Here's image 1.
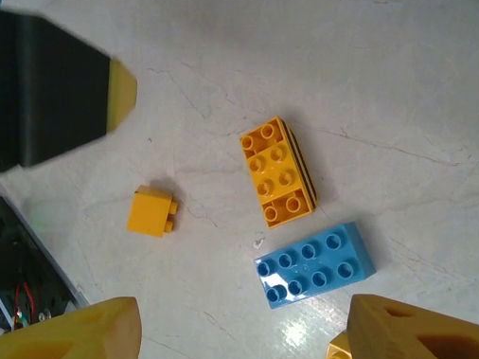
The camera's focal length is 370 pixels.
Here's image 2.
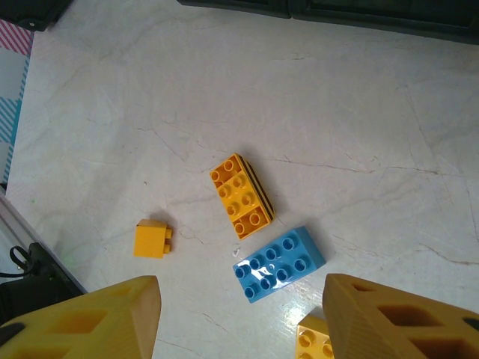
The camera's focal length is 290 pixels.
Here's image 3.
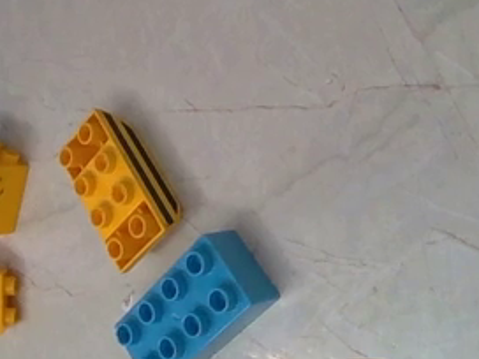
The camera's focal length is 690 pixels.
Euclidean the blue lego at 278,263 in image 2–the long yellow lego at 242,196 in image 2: 57 millimeters.
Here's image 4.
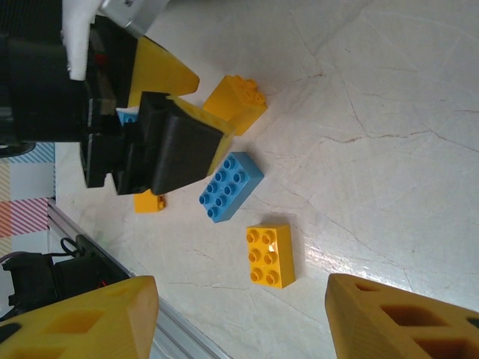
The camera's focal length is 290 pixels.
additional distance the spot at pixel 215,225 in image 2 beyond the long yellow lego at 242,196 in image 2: 43 millimeters.
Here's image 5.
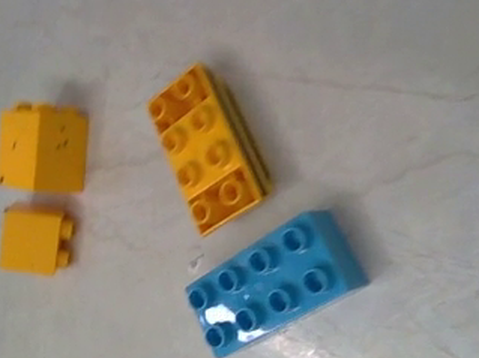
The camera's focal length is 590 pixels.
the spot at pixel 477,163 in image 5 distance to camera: 198 millimeters.
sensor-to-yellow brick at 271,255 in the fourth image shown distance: 228 millimeters.
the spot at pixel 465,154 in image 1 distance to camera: 189 millimeters.
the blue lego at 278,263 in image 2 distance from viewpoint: 213 millimeters.
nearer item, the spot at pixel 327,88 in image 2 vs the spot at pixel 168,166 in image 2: The spot at pixel 327,88 in image 2.
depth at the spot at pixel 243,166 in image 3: 269 millimeters.
